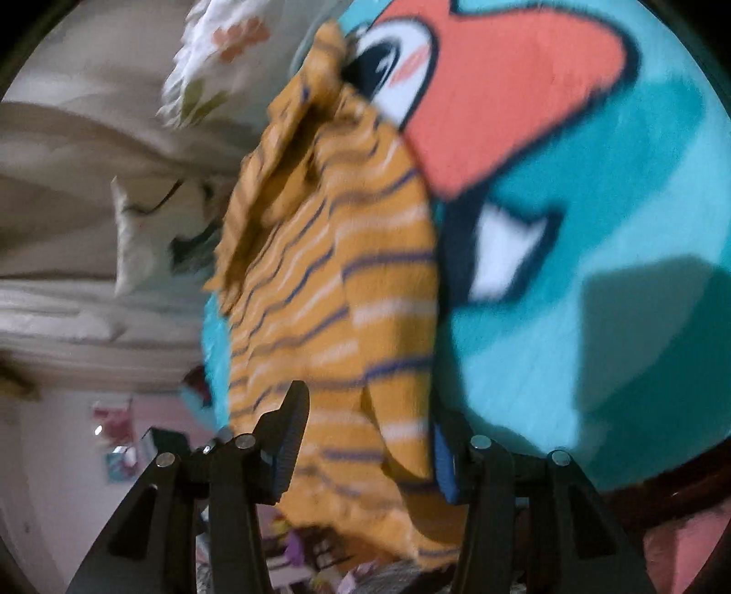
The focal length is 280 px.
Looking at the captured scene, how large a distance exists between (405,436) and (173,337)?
1088 millimetres

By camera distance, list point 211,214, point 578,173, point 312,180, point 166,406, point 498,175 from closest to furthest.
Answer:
point 578,173, point 498,175, point 312,180, point 211,214, point 166,406

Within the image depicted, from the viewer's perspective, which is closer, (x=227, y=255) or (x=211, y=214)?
(x=227, y=255)

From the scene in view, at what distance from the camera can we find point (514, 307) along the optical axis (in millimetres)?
92

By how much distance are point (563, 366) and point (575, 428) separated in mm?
23

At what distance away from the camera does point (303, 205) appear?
22.6cm

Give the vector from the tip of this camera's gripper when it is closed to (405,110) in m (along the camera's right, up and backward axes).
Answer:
(0.026, 0.161, -0.008)

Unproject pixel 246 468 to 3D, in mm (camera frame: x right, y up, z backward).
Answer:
(-34, -45, -69)

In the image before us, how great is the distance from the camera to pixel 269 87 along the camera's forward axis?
30.4cm

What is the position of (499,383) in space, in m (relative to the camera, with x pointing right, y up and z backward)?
(0.053, -0.026, -0.095)

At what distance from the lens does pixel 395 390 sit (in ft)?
0.344

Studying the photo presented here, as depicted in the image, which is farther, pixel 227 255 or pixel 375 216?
pixel 227 255

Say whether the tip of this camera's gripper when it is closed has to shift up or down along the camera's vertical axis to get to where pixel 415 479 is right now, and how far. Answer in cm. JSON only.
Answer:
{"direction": "down", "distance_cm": 2.9}

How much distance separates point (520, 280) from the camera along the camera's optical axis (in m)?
0.090

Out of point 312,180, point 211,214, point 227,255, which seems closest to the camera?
point 312,180

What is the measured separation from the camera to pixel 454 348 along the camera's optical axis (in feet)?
0.370

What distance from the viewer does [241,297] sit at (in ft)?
1.206

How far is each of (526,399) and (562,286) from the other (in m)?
0.042

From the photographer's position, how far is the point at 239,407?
34.4cm

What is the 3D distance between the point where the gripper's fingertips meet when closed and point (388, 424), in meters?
0.027

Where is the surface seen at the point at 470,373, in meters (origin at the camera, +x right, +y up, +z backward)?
(0.045, -0.024, -0.106)

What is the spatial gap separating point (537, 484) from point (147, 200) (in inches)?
23.37

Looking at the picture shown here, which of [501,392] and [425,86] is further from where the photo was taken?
[425,86]

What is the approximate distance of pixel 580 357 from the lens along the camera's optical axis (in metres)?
0.071

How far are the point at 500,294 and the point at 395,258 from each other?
0.046 meters

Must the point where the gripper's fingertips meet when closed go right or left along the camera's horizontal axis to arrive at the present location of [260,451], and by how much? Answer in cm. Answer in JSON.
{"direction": "left", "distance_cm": 3.2}

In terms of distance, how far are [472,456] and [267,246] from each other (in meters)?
0.281
